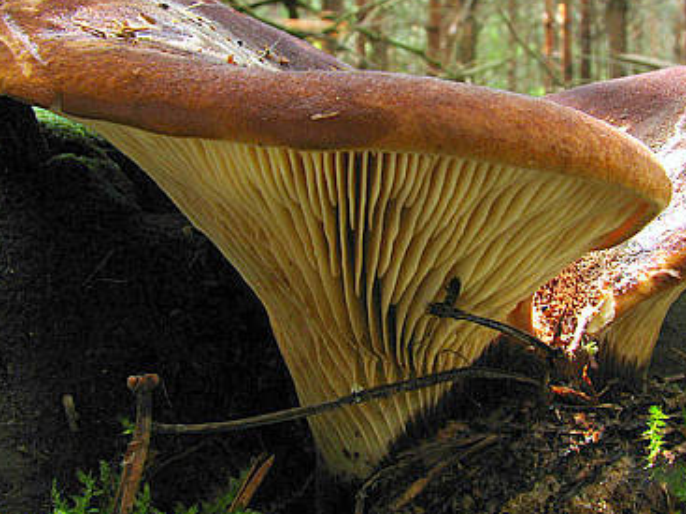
What's the camera's distance to the thin stick at (344, 400), in metres? Tell me briefly.
Answer: Around 0.166 m.
please estimate depth for the mushroom at (313, 174)
I need it in metres. Tell me briefly.
Answer: 0.140 m.
From the camera's point of view, how much farther is the spot at (630, 103) than the spot at (142, 341), in metres? Tell me briefly.
Answer: Close to 0.040 m.
From where this photo was taken, how far away is the spot at (171, 227), in metres? Tell me briefly.
Answer: It's 0.203 m away.
Depth of the spot at (253, 374) from the viewer, in metres? Tell me briefly.
Answer: Roughly 0.207 m from the viewpoint.
Distance from the thin stick at (344, 400) to the mushroom at (313, 174), in metres? Tell me briefly.
Answer: Approximately 0.050 m.
